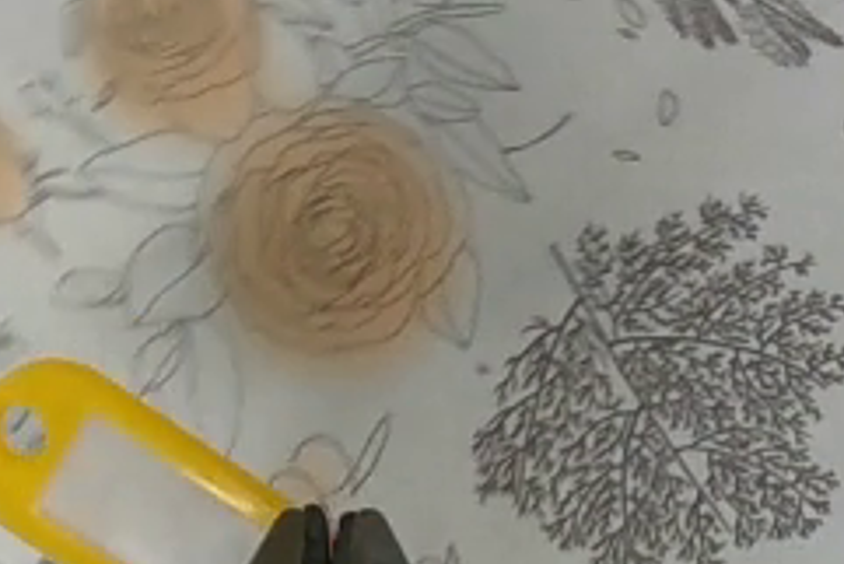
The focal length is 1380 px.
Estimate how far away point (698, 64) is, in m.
0.214
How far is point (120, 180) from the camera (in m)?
0.216
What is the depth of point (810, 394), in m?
0.218
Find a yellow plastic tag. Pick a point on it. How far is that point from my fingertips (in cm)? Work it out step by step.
Where the fingertips would meet: at (334, 538), depth ≈ 14.9 cm
Yellow plastic tag: at (92, 474), depth ≈ 15.4 cm
Ahead = object depth − fingertip depth = 15.4 − 14.9 = 0.5 cm
Right of the fingertips ≈ -2.7 cm
Down from the fingertips ≈ -0.6 cm
Distance = √(ahead² + right² + down²) = √(0.5² + (-2.7)² + (-0.6)²) = 2.8 cm
